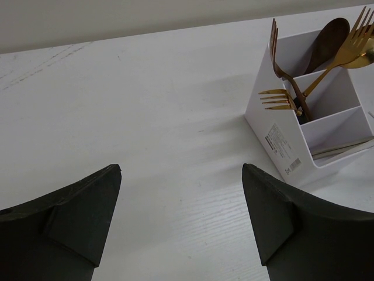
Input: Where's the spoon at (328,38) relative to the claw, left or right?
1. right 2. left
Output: 1. right
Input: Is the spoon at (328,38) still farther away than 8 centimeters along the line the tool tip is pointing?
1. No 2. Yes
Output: 2. Yes
